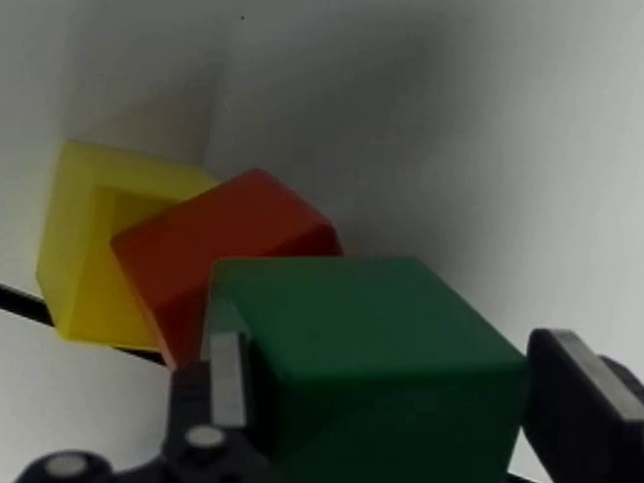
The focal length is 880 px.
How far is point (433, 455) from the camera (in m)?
0.160
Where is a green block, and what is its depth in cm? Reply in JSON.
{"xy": [393, 379], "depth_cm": 15.3}
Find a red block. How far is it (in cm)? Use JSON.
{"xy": [245, 222], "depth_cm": 23.0}
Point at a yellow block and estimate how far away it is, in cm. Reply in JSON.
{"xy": [119, 186], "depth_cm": 25.0}
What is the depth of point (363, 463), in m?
0.159
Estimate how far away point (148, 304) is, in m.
0.215
